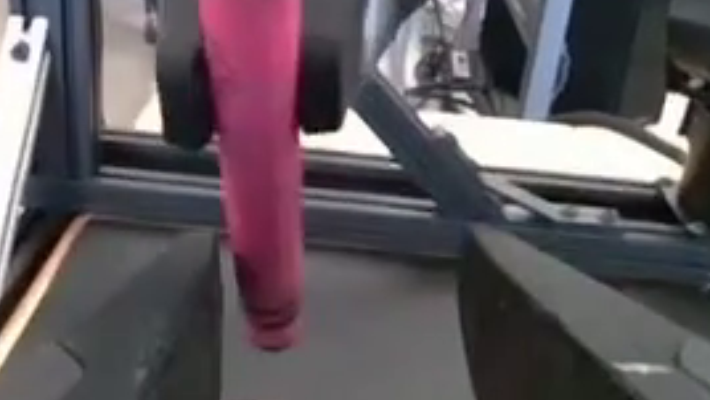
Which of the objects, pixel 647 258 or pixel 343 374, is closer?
pixel 343 374

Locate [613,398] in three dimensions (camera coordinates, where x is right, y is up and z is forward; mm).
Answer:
(20, -16, 73)

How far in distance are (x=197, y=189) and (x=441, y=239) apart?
0.13 metres

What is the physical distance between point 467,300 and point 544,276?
1.6 centimetres

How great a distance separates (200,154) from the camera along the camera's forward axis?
474 mm

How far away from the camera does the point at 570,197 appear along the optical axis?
0.48 m

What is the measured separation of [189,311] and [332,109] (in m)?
0.02

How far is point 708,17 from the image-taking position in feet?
1.34

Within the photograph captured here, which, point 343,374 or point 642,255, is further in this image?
point 642,255

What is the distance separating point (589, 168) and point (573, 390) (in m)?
0.45

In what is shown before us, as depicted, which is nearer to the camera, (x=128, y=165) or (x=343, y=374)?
(x=343, y=374)

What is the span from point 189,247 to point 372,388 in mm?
272

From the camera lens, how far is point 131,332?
7.6cm

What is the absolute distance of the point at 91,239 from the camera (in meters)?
0.43

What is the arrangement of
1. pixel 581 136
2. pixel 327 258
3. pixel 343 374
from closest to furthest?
pixel 343 374 → pixel 327 258 → pixel 581 136

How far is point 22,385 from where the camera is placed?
66 mm

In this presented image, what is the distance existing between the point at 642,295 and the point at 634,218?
0.06m

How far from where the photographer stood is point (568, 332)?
0.261 ft

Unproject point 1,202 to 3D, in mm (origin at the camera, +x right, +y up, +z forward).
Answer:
(-159, -1, 375)

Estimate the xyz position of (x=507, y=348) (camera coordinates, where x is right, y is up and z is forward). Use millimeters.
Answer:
(15, -15, 93)

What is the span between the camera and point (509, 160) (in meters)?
0.51

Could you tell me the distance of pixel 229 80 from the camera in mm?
70

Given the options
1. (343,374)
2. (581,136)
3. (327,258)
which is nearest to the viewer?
(343,374)
